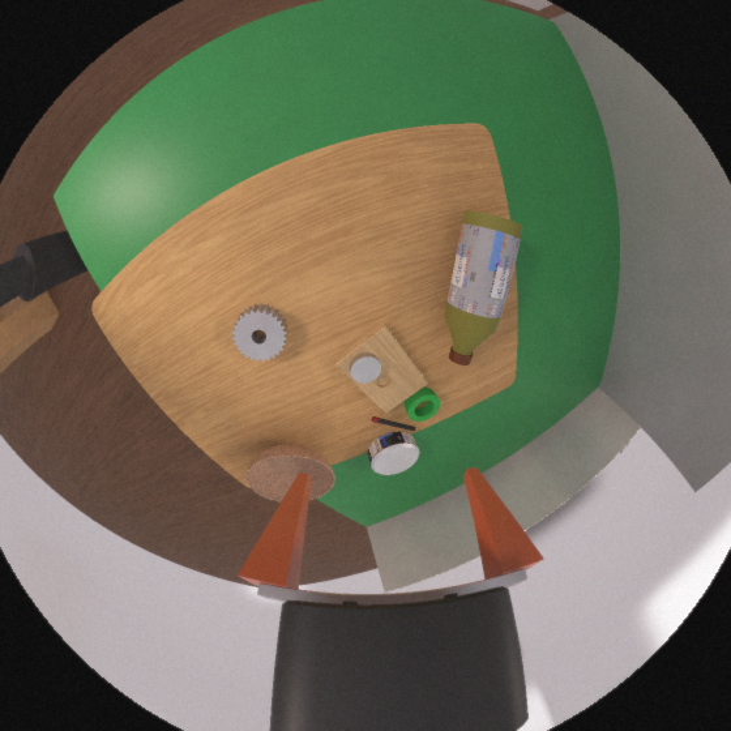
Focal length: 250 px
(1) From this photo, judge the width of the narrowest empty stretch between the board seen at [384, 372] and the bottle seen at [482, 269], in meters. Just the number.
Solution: 0.04
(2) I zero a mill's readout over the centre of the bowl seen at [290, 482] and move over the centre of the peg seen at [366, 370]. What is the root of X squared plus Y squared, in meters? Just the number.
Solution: 0.21
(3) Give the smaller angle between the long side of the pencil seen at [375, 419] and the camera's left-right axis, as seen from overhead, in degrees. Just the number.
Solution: 29
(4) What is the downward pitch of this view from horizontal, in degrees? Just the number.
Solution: 55
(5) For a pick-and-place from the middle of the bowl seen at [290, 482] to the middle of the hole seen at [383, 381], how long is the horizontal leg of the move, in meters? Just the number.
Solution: 0.21
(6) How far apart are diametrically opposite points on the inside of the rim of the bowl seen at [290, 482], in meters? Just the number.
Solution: 0.13
